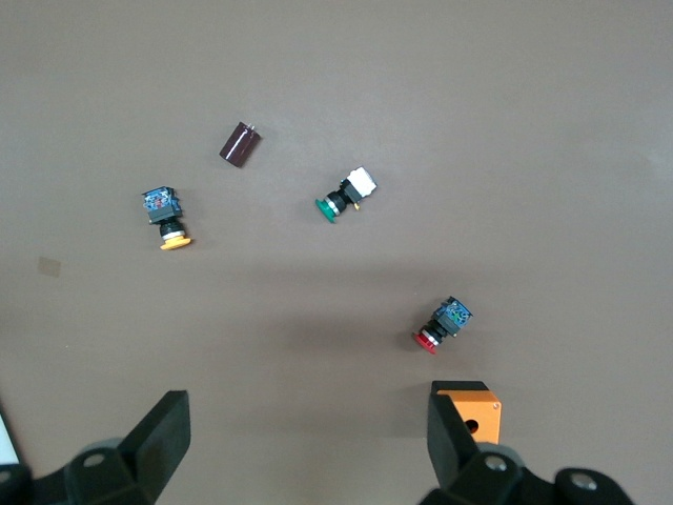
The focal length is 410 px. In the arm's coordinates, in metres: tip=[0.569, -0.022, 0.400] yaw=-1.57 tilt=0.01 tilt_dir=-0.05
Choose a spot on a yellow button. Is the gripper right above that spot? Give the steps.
Yellow button: at (165, 216)
Spot straight below the gripper: (328, 267)
Error right in the image ≈ -0.208 m
Error up in the image ≈ 0.072 m
Image right, in the arm's axes = (cos(yaw), sin(yaw)) = (cos(-1.57), sin(-1.57)) = (0.001, -1.000)
Image up, in the arm's axes = (-sin(yaw), cos(yaw)) = (1.000, 0.001)
Move = error right × image right + error up × image up = -0.208 × (0.001, -1.000) + 0.072 × (1.000, 0.001) = (0.072, 0.208) m
New position = tip + move = (0.569, -0.022) + (0.072, 0.208) = (0.641, 0.186) m
Distance to move = √(0.072² + 0.208²) = 0.220 m
Lined up (within 0.02 m)? 0.220 ≥ 0.02, so no
